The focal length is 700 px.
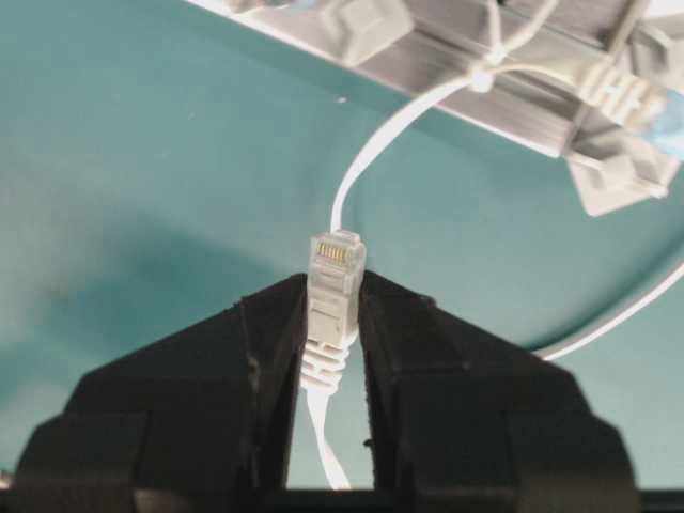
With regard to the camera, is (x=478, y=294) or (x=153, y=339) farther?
(x=153, y=339)

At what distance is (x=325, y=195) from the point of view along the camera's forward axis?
229 mm

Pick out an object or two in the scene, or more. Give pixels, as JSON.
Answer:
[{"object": "cable", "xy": [385, 135]}]

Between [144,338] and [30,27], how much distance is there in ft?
0.378

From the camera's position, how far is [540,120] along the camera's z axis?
181 millimetres

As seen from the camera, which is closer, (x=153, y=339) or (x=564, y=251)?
(x=564, y=251)

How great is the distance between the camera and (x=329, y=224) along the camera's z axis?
23.2cm

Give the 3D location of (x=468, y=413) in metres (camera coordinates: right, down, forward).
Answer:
(0.015, 0.017, 0.080)

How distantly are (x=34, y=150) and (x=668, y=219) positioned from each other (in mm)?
213

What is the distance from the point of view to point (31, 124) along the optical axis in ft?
0.801

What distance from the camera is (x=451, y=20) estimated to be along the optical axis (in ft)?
0.599

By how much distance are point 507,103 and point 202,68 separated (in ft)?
0.331

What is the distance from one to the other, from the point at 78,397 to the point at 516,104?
14.0 cm

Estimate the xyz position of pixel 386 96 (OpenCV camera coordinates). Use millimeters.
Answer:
(15, -53, 217)

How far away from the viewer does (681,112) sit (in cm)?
13.9

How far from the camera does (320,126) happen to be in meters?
0.223

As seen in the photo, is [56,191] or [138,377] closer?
[138,377]

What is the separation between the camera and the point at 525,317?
22.7cm
